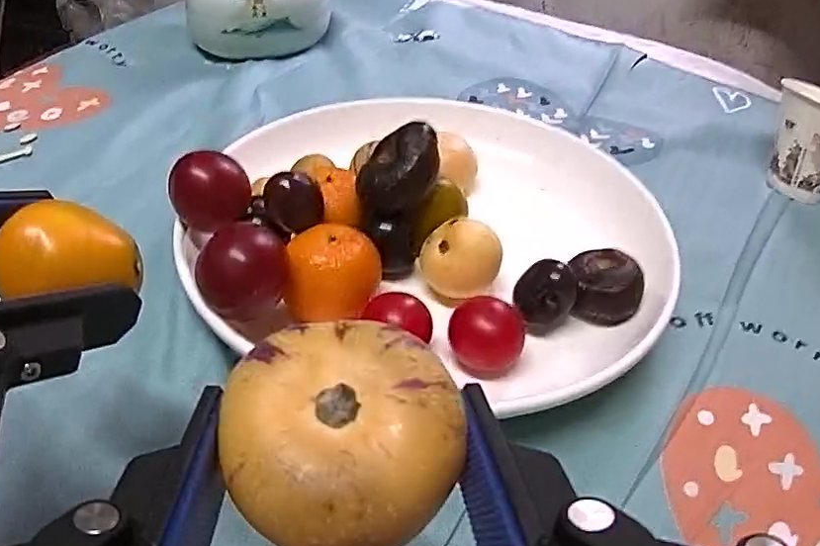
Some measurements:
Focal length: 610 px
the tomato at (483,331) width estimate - 3 centimeters
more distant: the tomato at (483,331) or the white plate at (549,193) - the white plate
